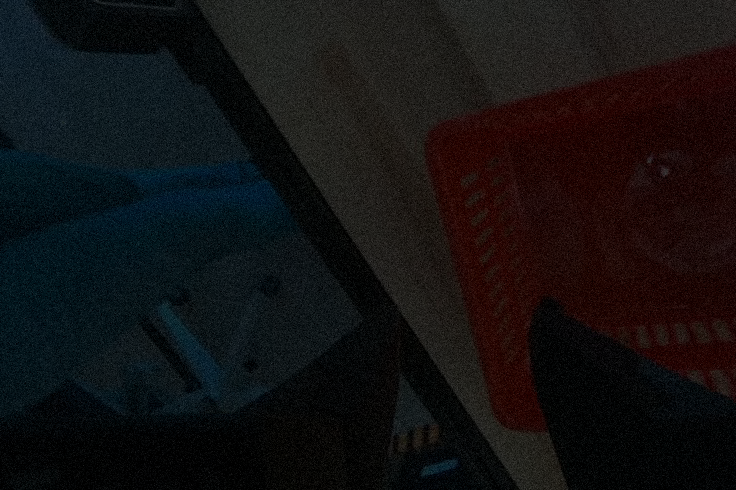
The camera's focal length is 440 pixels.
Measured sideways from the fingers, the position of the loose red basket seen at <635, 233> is 8 cm right.
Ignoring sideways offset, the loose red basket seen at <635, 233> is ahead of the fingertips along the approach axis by 8 cm.
